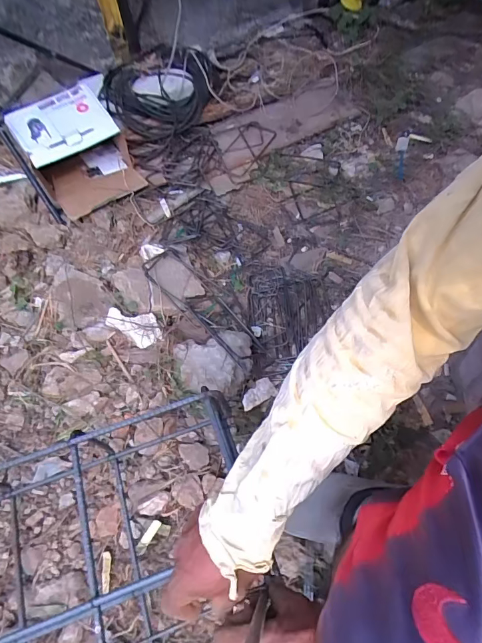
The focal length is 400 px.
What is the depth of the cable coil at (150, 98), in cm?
112.6
